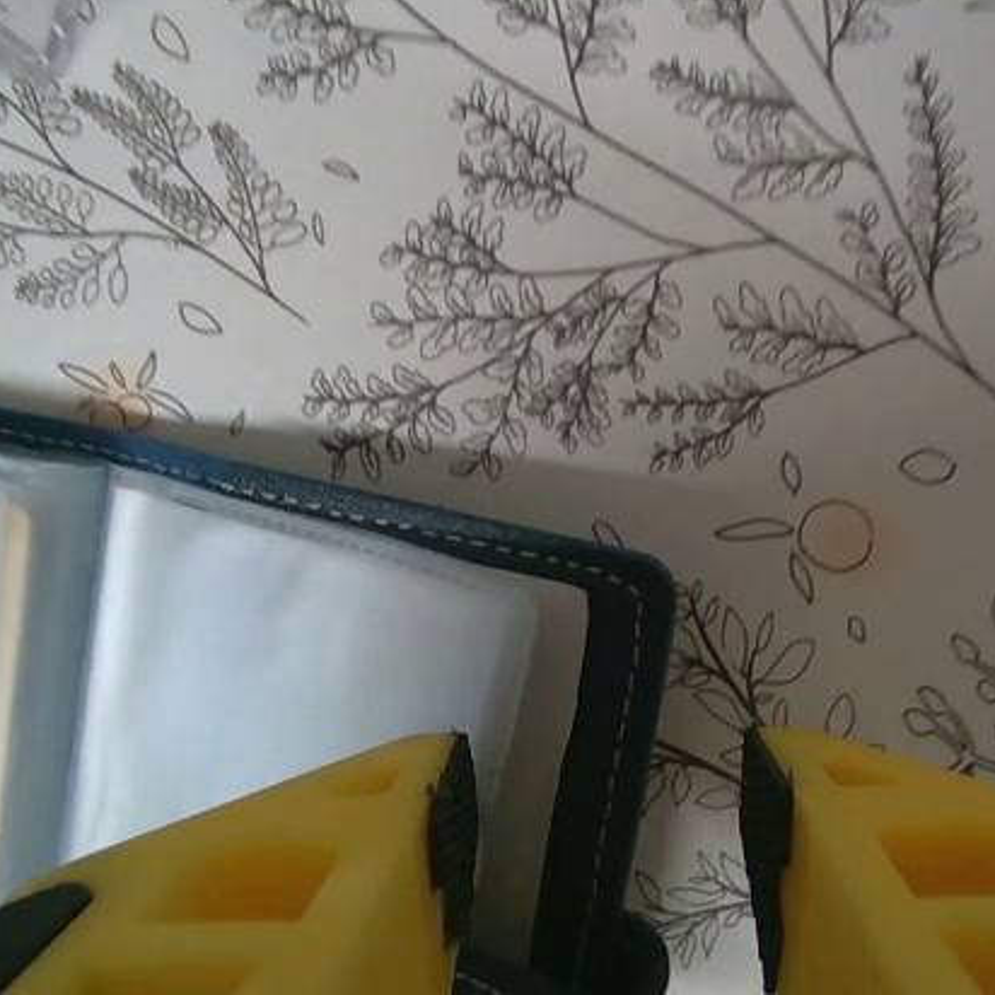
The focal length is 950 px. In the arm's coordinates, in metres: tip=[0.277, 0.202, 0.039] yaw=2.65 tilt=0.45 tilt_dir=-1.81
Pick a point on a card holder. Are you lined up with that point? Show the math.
Card holder: at (588, 945)
Going straight down, the gripper lands at: (613, 765)
Gap right in the image ≈ -0.003 m
Gap up in the image ≈ -0.019 m
Image right, in the arm's axes = (cos(yaw), sin(yaw)) = (cos(2.65), sin(2.65)) = (-0.882, 0.472)
Image up, in the arm's axes = (-sin(yaw), cos(yaw)) = (-0.472, -0.882)
Move = gap right × image right + gap up × image up = -0.003 × (-0.882, 0.472) + (-0.019) × (-0.472, -0.882) = (0.012, 0.015) m
Target = tip + move = (0.277, 0.202) + (0.012, 0.015) = (0.289, 0.217) m
Length of the move = √(0.012² + 0.015²) = 0.019 m
Lined up (within 0.02 m)? 0.019 < 0.02, so yes
